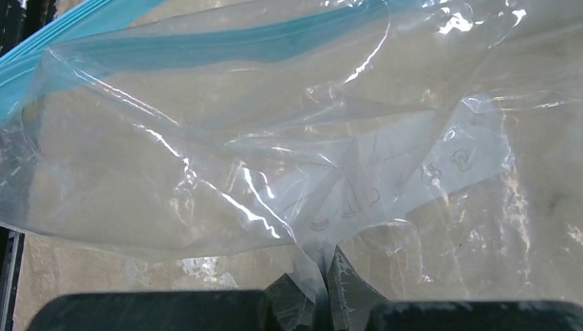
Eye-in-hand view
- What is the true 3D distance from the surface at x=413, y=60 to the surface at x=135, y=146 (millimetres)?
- about 144 mm
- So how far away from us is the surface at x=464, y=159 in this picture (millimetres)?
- about 186 mm
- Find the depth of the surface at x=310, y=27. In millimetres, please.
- about 203 mm
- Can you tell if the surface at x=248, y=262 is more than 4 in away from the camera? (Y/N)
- Y
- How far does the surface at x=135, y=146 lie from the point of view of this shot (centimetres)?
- about 21.1 cm
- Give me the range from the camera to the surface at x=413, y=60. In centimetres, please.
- about 19.8 cm
